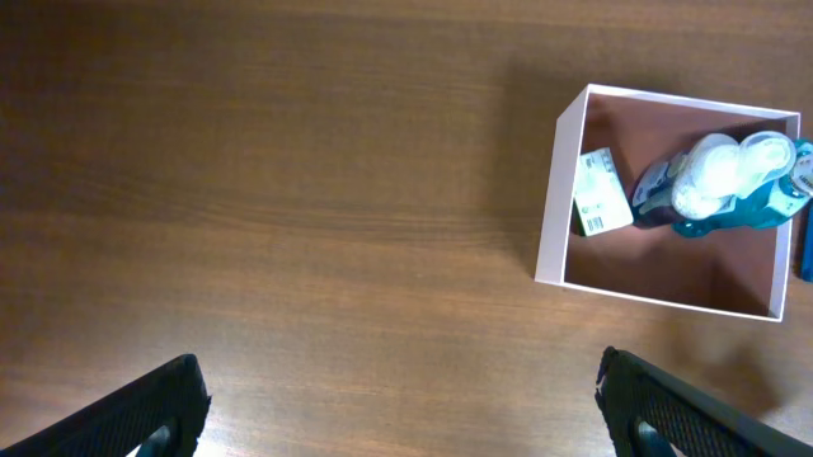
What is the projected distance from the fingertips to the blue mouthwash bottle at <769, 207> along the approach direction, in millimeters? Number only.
228

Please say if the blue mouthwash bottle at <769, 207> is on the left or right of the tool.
right

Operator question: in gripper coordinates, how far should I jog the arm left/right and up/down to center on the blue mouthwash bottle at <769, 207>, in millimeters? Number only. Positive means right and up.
(286, -55)

